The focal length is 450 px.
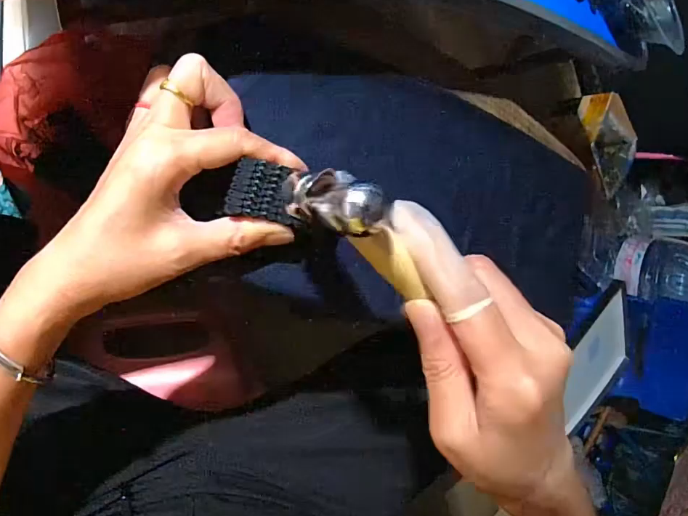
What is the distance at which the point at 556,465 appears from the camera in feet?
0.622

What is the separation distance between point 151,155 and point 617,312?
40.77 inches

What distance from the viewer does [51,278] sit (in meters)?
0.171

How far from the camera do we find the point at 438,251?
163 mm

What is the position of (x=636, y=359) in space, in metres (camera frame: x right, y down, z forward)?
(0.759, 0.211, 0.942)

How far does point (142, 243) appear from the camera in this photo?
0.180 meters

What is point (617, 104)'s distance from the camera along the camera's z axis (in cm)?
86.6

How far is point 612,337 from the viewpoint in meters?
0.913

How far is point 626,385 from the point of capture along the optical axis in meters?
0.924

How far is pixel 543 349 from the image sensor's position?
15.6cm

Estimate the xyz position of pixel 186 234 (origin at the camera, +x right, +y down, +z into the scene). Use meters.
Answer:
(-0.068, -0.011, 0.188)

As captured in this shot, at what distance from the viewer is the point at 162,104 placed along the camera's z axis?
7.32 inches

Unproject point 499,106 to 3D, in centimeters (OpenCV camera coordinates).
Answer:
(11.8, -11.2, 30.4)
